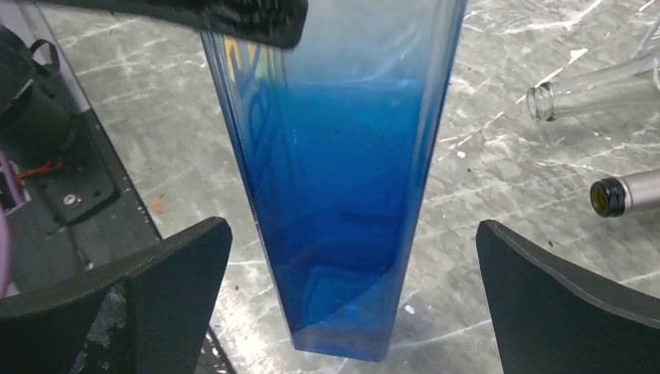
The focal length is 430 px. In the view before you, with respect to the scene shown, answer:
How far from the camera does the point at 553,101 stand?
12.91 inches

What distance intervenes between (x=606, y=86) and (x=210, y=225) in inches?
13.54

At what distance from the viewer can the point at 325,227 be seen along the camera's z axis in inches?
6.07

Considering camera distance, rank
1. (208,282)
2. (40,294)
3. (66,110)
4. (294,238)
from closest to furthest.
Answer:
(40,294)
(208,282)
(294,238)
(66,110)

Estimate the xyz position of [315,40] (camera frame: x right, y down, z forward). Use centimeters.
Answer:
(-0.3, -3.4, 9.9)

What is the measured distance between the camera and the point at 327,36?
9.9 cm

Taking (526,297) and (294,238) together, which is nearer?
(526,297)

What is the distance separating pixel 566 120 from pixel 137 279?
0.39 m

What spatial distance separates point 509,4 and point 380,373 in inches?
15.09

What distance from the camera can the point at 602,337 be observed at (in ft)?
0.22

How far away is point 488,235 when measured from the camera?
0.443 ft

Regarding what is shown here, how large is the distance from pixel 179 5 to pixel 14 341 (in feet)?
0.20

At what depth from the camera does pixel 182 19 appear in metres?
0.08

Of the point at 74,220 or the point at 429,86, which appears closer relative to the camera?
the point at 429,86

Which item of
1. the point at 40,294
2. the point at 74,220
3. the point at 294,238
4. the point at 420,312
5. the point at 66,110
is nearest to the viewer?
the point at 40,294

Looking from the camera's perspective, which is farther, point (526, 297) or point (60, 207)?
point (60, 207)

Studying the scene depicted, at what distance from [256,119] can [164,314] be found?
54mm

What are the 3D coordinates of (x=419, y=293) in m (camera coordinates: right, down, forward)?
(0.071, 0.084, 0.336)

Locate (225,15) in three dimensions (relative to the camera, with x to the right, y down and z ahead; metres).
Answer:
(-0.020, -0.032, 0.082)

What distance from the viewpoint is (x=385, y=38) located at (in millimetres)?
101

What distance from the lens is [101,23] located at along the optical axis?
0.52 meters

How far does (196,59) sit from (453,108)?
0.28 m

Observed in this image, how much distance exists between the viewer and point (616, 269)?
0.32 metres
